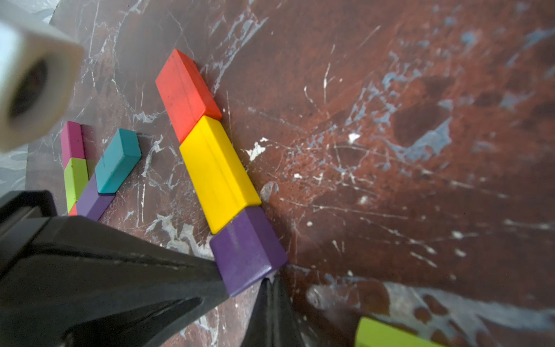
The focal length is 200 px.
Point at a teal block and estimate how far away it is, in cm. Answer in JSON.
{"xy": [120, 158], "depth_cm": 17.0}
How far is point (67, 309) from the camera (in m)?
0.062
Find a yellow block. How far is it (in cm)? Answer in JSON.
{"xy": [222, 183], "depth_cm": 10.4}
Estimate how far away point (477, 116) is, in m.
0.065
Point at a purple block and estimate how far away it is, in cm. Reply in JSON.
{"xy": [247, 249], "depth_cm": 9.1}
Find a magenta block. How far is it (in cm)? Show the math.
Pixel: (72, 136)
Opposite edges: (61, 145), (83, 143)
Span in pixels = √((83 - 61)² + (145 - 143)²) = 22 px
Actual span ≈ 2.9 cm
Depth = focal length · actual span / span in pixels = 200 · 2.9 / 22 = 26.4 cm
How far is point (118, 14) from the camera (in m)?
0.233
